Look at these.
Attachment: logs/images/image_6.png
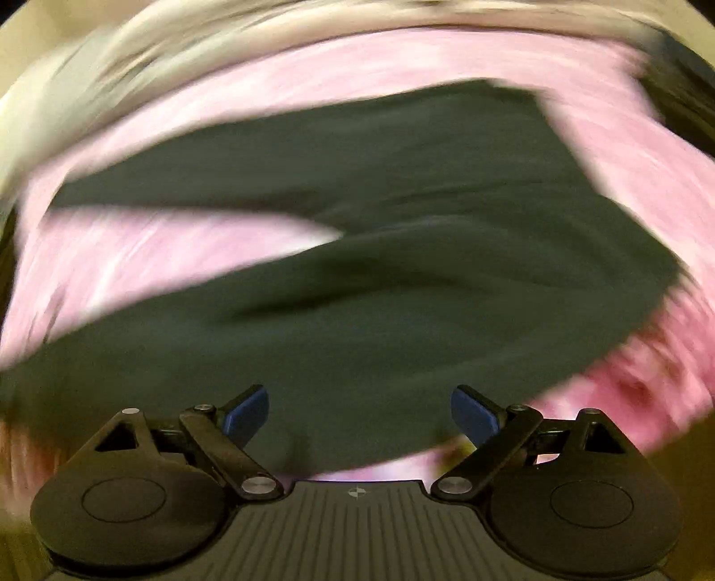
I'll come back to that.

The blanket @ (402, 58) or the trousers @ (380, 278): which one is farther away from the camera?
the blanket
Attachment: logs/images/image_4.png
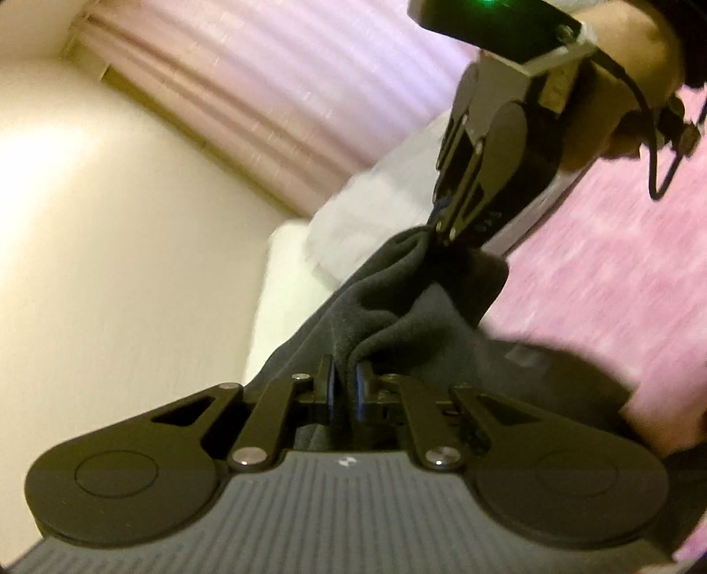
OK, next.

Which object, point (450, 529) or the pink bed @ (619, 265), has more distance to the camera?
the pink bed @ (619, 265)
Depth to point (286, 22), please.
about 1267 mm
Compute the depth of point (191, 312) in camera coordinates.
about 745 mm
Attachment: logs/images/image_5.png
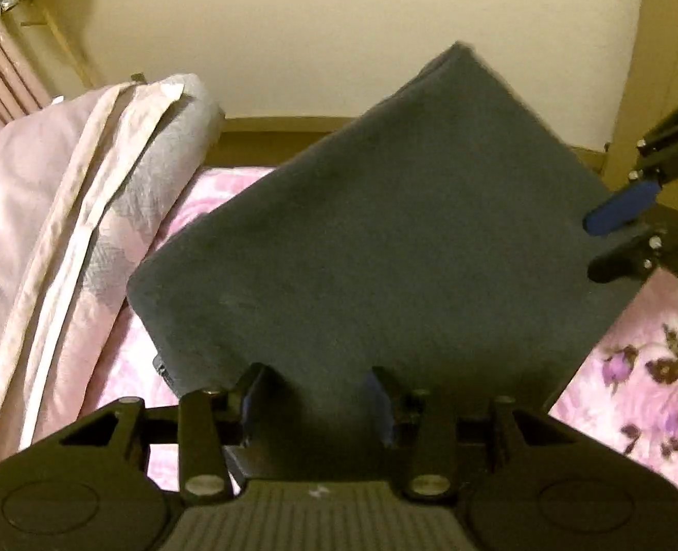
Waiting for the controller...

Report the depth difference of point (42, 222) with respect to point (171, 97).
about -128 mm
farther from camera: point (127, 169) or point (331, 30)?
point (331, 30)
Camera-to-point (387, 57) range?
about 1125 mm
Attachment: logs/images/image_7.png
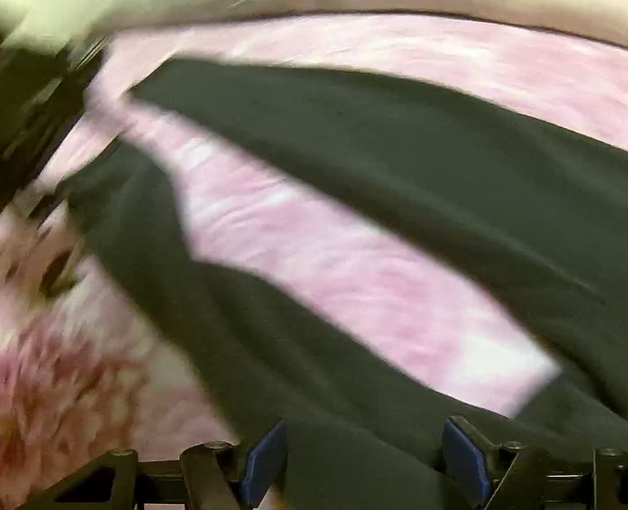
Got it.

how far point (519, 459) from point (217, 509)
about 64 mm
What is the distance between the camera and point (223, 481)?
about 78 mm
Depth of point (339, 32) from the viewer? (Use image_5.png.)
about 1088 mm
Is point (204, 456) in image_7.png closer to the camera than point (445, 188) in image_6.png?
yep
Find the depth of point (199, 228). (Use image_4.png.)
about 1004 mm
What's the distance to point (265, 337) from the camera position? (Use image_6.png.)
about 236 mm
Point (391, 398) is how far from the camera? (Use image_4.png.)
about 98 mm
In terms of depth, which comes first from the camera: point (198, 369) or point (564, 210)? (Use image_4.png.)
point (564, 210)
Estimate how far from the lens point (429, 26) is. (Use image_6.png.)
about 416 mm
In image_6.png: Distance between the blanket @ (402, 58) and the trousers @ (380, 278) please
about 353 mm
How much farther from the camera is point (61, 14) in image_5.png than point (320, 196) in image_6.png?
801 mm
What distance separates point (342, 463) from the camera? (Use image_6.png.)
about 196 mm
